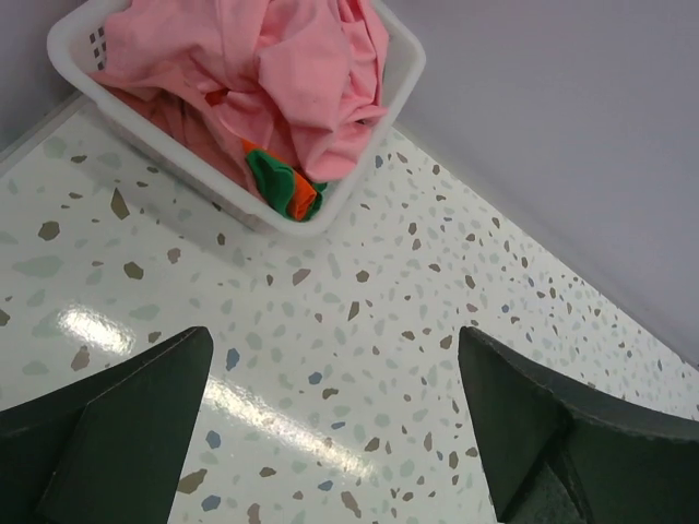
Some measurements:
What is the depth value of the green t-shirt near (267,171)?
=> The camera is 0.338 meters from the green t-shirt near (267,171).
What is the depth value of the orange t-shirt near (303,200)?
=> The camera is 0.363 meters from the orange t-shirt near (303,200).
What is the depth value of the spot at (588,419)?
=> The camera is 0.071 meters from the spot at (588,419).
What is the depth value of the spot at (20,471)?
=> The camera is 0.063 meters from the spot at (20,471).
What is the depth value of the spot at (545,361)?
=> The camera is 0.622 meters from the spot at (545,361).
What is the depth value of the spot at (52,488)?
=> The camera is 0.070 meters from the spot at (52,488).
